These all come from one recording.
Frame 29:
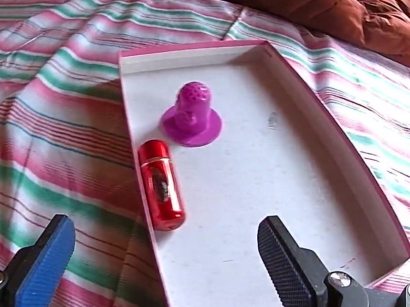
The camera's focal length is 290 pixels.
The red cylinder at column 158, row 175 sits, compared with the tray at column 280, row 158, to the left in the photo.
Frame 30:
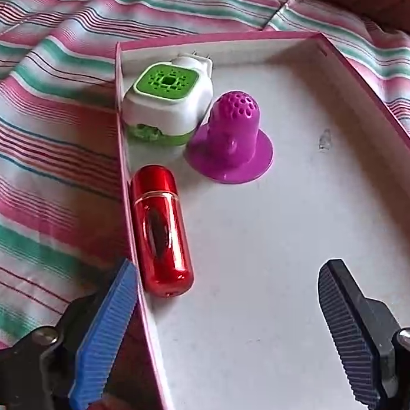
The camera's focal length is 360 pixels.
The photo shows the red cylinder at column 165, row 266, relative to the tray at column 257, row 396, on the left.
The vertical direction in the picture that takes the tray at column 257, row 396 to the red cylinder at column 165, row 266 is up.
